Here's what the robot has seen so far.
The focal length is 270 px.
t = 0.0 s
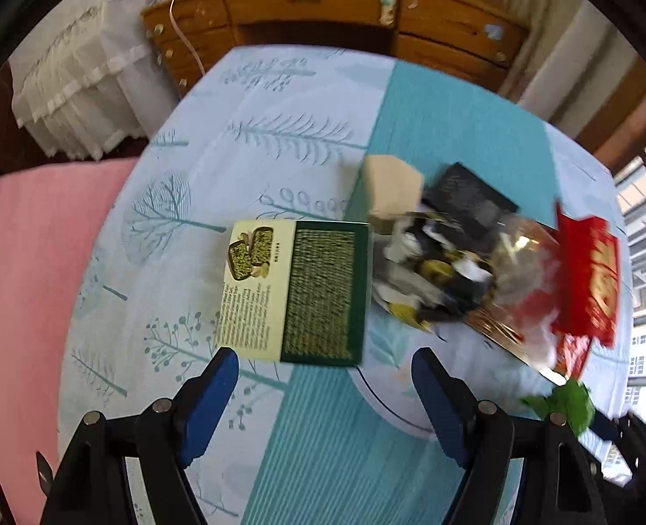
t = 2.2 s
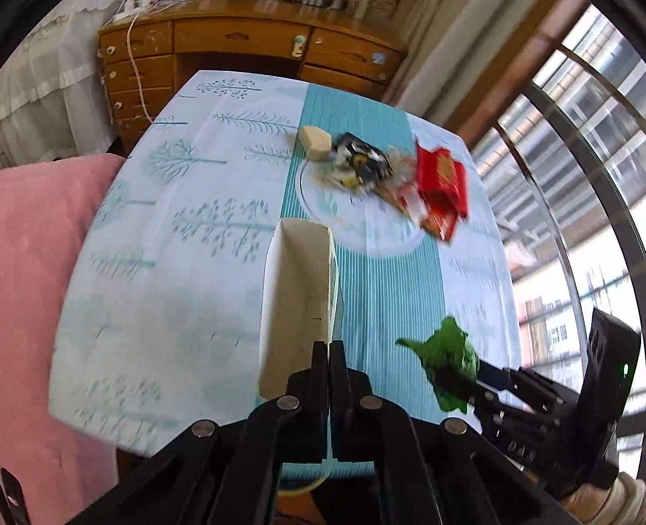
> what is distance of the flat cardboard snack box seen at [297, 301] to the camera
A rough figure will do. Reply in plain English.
Roughly 0.14 metres.
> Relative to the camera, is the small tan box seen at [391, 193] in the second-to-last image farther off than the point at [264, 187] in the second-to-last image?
no
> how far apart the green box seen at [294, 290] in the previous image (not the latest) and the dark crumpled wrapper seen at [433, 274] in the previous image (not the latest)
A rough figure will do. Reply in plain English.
They're about 0.08 metres apart.
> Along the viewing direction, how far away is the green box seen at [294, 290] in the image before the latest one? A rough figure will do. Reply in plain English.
About 0.15 metres.
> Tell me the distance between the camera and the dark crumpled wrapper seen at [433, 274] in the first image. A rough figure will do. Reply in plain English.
Close to 0.14 metres.
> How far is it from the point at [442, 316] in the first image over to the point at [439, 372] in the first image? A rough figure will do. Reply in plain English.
About 0.06 metres apart.
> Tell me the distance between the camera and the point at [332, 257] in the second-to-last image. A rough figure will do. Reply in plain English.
Close to 0.16 metres.
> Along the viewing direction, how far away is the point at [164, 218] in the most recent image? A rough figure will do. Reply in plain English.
The camera is 0.28 metres from the point at [164, 218] in the most recent image.
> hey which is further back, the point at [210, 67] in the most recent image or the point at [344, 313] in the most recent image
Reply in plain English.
Looks like the point at [210, 67] in the most recent image.
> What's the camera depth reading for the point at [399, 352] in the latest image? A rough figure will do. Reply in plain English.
Roughly 0.28 metres.
